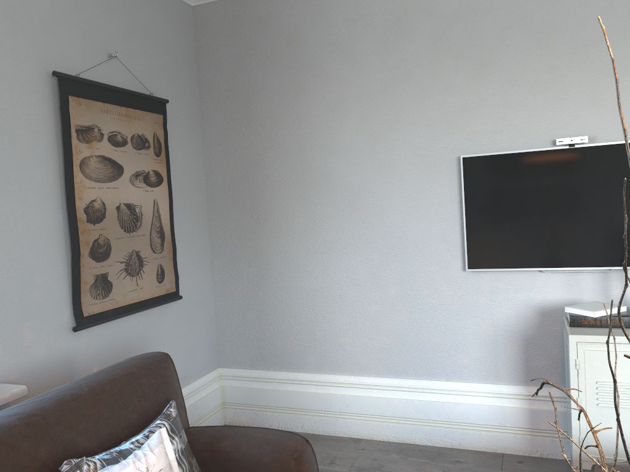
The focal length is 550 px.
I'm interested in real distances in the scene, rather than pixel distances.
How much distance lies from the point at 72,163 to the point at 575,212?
237 centimetres

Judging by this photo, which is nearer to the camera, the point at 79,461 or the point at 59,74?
the point at 79,461

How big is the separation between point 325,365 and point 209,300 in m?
0.84

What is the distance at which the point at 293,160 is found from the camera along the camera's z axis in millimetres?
3233

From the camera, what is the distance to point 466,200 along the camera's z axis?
285cm

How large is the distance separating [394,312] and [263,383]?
96cm

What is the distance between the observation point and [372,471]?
9.07ft

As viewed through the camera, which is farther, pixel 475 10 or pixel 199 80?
pixel 199 80

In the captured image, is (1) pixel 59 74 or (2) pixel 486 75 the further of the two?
(2) pixel 486 75

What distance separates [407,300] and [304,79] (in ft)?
4.59

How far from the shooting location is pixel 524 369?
9.32 feet

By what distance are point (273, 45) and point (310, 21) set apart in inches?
10.3

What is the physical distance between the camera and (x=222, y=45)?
3352 mm

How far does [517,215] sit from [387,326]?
36.5 inches

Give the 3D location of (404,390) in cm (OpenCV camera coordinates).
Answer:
(50, 89, 306)

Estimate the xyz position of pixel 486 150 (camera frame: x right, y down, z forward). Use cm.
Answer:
(89, -43, 283)

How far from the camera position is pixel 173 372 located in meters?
2.13

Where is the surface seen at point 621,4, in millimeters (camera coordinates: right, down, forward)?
(1443, -1073, 2568)

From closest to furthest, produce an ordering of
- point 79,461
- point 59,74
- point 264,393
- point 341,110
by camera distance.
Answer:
point 79,461 < point 59,74 < point 341,110 < point 264,393

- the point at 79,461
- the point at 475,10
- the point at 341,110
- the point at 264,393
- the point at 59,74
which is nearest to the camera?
the point at 79,461

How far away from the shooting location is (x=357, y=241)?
3.12 meters

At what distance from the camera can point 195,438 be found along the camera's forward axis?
202 centimetres

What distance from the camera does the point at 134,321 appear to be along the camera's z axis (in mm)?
2803
